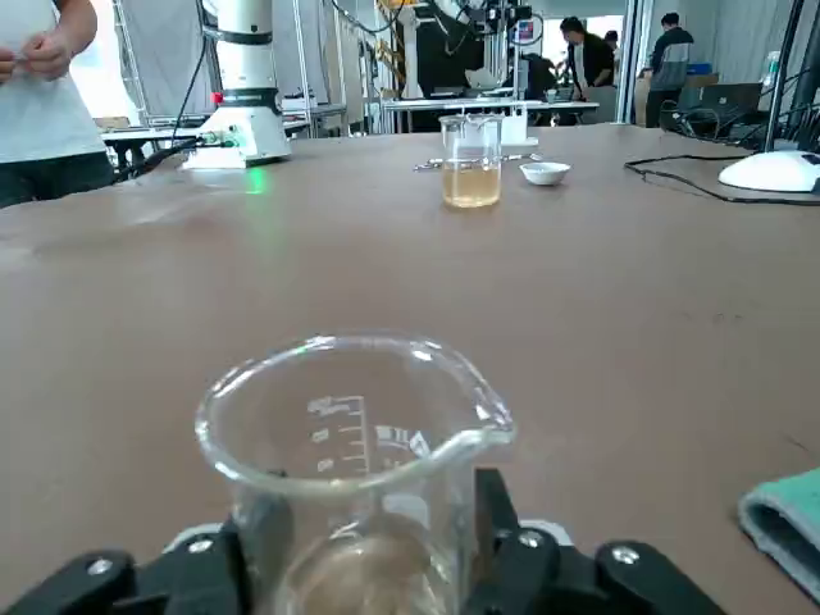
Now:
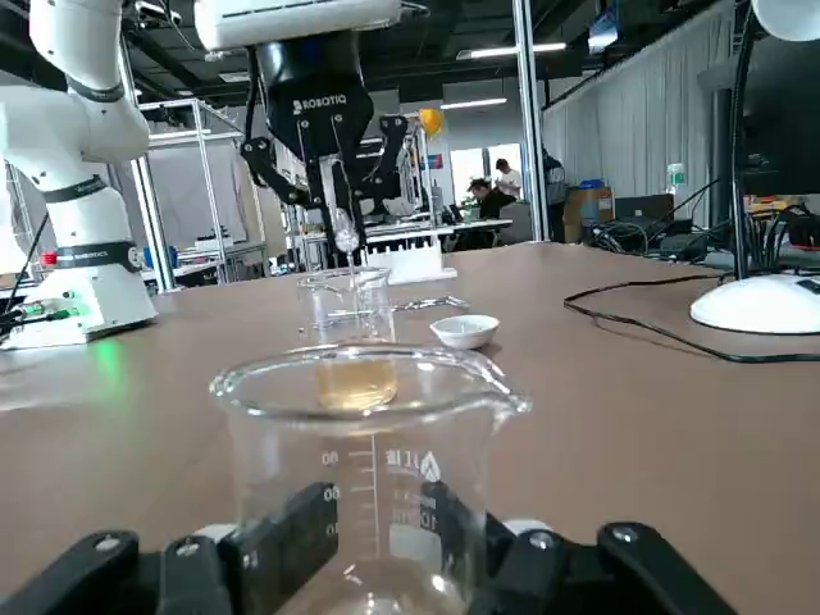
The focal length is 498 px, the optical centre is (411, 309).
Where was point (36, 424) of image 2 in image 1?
[261, 202]
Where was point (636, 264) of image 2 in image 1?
[696, 144]
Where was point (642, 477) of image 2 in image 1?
[638, 236]
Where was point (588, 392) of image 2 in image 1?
[622, 208]
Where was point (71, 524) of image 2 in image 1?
[327, 233]
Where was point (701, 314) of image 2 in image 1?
[726, 177]
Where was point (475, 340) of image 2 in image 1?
[550, 177]
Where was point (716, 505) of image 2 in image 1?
[671, 245]
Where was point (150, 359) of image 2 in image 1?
[306, 178]
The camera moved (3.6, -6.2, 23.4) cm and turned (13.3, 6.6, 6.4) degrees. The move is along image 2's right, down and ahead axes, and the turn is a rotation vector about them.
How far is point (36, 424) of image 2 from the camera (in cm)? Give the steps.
Same point in image 1: (261, 202)
Lens distortion: small
With the camera's turn undone = (261, 202) rotated by (-13.3, -6.6, -6.4) degrees = (194, 338)
Disparity in x = 194 - 36 = 158 px
Pixels from centre = 194 - 411 = -217 px
Depth = (focal length * move right - pixels from centre * move ahead) / disparity = (498 * 3.6 - (-217) * 23.4) / 158 = (1792.8 - (-5077.8)) / 158 = 6870.6 / 158 = 43.5 cm
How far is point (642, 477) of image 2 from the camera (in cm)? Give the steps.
Same point in image 1: (638, 236)
Lens distortion: small
With the camera's turn undone = (638, 236) rotated by (-13.3, -6.6, -6.4) degrees = (567, 332)
Disparity in y = 332 - 477 = -145 px
Pixels from centre = 332 - 309 = 23 px
Depth = (focal length * move down - pixels from centre * move ahead) / disparity = (498 * (-6.2) - 23 * 23.4) / (-145) = (-3087.6 - 538.2) / (-145) = -3625.8 / (-145) = 25.0 cm
